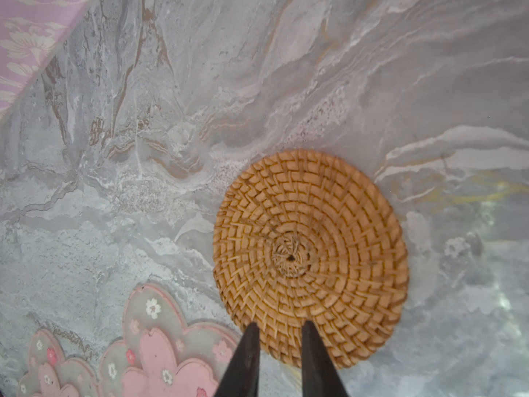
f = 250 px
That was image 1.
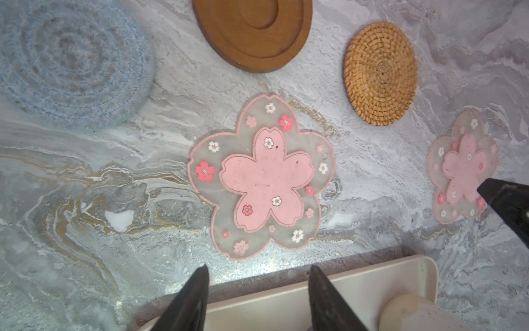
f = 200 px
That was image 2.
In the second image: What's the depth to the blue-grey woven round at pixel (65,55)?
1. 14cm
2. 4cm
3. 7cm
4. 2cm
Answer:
1.
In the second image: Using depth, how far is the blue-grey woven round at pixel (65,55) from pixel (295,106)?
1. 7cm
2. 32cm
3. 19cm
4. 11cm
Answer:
3.
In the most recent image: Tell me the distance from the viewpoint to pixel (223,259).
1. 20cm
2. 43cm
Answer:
1.
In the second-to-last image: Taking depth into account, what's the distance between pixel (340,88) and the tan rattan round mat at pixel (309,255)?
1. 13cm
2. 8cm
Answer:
2.
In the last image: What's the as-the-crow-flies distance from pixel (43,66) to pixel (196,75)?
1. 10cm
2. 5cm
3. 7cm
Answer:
1.
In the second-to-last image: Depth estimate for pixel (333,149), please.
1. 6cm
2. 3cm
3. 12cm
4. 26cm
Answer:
3.
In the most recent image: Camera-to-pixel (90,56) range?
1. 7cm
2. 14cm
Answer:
2.
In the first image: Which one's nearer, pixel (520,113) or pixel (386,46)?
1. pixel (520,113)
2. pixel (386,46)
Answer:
1.
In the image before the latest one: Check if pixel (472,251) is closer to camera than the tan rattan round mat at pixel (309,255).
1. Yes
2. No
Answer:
1.
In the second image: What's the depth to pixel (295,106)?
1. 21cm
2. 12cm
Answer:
1.
